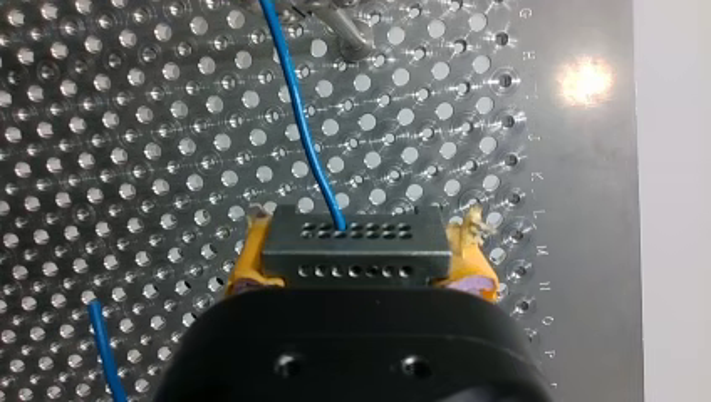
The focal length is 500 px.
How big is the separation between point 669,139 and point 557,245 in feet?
0.25

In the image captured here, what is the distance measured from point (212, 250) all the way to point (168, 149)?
0.06m

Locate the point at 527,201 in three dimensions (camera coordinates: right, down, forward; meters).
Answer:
(0.090, -0.002, 0.263)

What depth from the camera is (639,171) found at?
0.842ft

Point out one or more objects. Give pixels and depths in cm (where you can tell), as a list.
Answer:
- dark grey rectangular connector (352,252)
- perforated metal table (126,126): 27.7 cm
- metal fitting (346,34)
- thin blue cable (304,126)

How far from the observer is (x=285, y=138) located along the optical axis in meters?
0.27

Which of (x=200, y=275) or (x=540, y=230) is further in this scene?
(x=200, y=275)

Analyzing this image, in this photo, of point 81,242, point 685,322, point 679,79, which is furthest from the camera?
point 81,242

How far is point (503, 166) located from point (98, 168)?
0.22 metres

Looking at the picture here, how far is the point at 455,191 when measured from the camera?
265 mm

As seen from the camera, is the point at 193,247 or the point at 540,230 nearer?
the point at 540,230

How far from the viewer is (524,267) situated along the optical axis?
0.885 feet

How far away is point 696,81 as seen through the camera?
9.71 inches

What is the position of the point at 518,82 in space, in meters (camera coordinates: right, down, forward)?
(0.082, -0.062, 0.251)

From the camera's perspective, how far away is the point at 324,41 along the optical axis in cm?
25.7

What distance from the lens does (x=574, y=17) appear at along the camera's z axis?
0.794 ft

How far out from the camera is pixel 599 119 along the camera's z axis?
250 mm

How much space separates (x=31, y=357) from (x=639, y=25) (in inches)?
15.46
